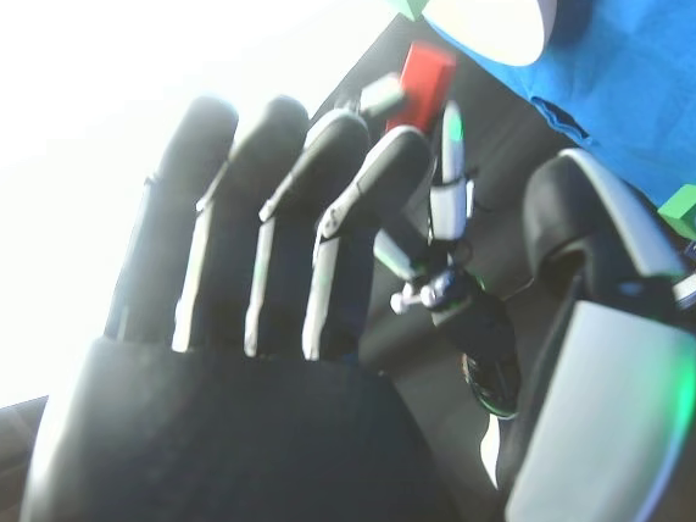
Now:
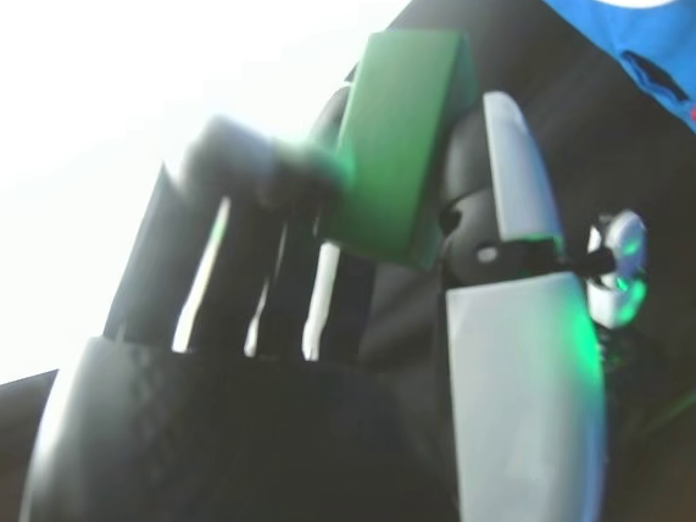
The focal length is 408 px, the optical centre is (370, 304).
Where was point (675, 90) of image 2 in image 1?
[579, 129]
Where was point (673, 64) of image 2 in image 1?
[569, 107]
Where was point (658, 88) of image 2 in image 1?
[567, 127]
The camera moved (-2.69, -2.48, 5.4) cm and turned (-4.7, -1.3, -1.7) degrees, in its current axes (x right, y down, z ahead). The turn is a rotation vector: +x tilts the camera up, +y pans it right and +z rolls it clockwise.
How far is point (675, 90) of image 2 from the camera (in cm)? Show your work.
Match in image 1: (579, 129)
Lens distortion: too large to triangulate
Depth by eye ≈ 31.4 cm
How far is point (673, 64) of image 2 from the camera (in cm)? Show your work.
Match in image 1: (569, 107)
Lens distortion: too large to triangulate
Depth by eye ≈ 28.0 cm
